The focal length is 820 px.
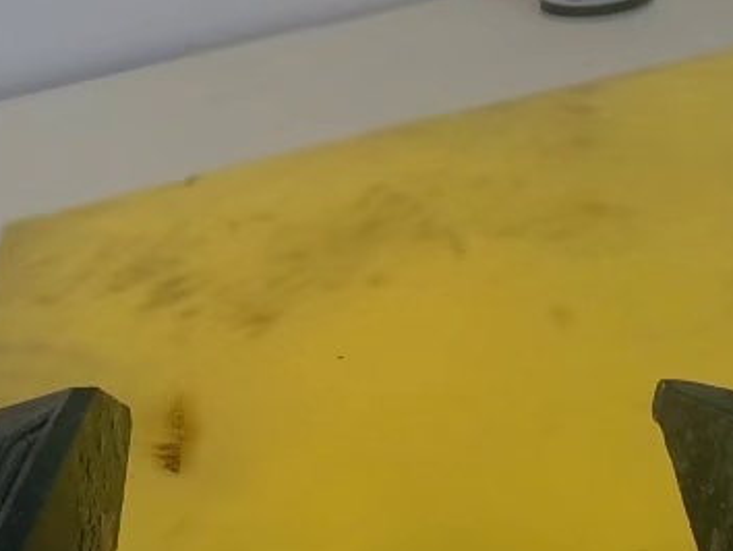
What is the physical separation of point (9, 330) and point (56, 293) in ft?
0.073

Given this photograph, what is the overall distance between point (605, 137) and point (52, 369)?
0.218 m

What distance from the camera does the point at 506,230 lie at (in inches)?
10.94

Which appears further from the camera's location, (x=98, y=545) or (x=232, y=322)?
(x=232, y=322)

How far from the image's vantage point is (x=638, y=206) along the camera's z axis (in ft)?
0.909

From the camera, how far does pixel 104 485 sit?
0.086 meters

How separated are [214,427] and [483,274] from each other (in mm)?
97

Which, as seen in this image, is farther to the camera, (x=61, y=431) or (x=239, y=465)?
(x=239, y=465)

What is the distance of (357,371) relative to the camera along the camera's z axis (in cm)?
22.9

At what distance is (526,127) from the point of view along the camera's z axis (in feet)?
1.111

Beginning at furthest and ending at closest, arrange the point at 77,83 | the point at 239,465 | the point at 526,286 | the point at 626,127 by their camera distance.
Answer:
the point at 77,83 > the point at 626,127 > the point at 526,286 > the point at 239,465

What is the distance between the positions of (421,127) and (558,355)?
0.524 ft

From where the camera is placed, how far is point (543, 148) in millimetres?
321

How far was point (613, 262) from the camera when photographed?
25.3cm

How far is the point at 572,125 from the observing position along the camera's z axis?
1.097 feet

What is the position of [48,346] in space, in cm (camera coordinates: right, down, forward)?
(-10.4, 2.3, 26.3)

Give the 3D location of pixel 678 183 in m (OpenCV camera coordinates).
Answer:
(0.106, -0.031, 0.285)

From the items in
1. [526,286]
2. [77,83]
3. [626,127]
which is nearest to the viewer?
[526,286]

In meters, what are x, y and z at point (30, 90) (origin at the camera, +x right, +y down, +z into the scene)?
(-0.226, -0.125, 0.551)

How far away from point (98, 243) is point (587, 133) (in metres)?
0.194

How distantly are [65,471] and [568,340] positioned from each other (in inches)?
6.85

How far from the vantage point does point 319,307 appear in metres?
0.258
